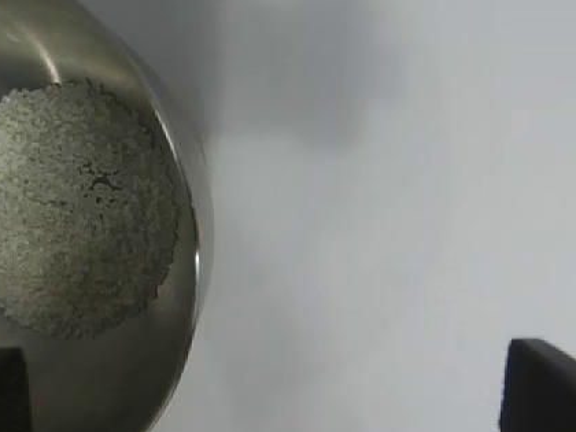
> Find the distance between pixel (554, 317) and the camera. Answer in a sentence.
I'd estimate 0.275 m.
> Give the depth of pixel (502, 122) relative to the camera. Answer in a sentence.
It's roughly 0.273 m from the lens.
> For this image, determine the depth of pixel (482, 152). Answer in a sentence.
It's roughly 0.275 m from the lens.
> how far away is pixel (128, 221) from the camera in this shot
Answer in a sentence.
Its depth is about 0.304 m.
